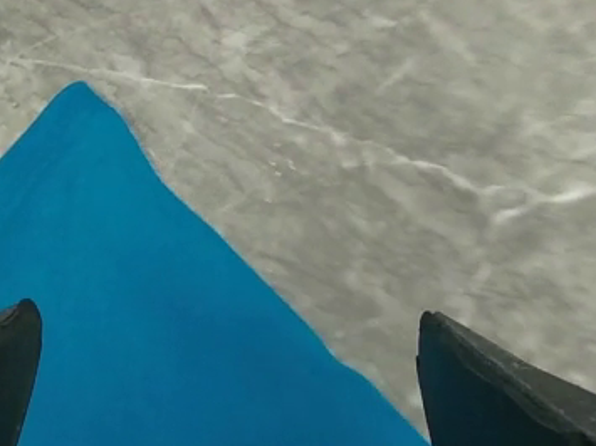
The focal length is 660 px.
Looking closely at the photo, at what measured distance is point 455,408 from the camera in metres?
0.122

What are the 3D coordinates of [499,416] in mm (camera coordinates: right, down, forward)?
(30, 29, 101)

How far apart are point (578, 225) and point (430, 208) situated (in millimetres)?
87

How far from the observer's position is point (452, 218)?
0.352m

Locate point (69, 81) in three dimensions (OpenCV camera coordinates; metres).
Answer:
(-0.109, -0.068, 0.309)

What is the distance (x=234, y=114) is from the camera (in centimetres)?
32.7

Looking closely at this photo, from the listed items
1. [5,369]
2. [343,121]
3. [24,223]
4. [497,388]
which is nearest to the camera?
[497,388]

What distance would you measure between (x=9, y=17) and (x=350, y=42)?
0.168 m

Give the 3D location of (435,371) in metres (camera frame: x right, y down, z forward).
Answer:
(0.028, 0.030, 0.135)

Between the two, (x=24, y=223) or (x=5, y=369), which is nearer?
(x=5, y=369)

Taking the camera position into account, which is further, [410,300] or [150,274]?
[410,300]

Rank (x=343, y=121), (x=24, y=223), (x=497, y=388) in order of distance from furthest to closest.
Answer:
1. (x=343, y=121)
2. (x=24, y=223)
3. (x=497, y=388)

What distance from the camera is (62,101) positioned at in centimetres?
30.7

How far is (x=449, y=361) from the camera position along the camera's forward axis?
126 millimetres

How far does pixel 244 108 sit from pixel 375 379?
0.153 meters

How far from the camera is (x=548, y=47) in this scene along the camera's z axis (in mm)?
373

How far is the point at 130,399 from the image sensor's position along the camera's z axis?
30.5 centimetres

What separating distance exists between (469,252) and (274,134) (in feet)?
0.395

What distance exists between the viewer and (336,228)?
1.104ft

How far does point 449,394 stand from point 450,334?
11mm

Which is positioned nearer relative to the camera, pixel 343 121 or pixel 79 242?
pixel 79 242

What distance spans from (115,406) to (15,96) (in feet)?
0.505

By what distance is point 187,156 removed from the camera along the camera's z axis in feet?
1.050
